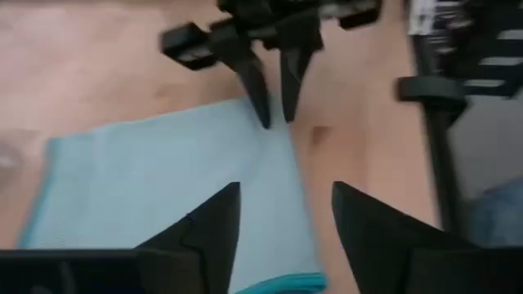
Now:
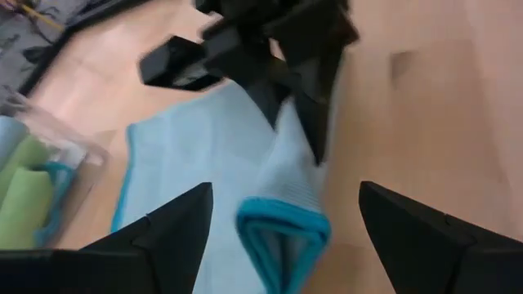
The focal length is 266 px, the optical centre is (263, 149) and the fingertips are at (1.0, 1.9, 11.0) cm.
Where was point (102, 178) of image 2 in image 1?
[13, 183]
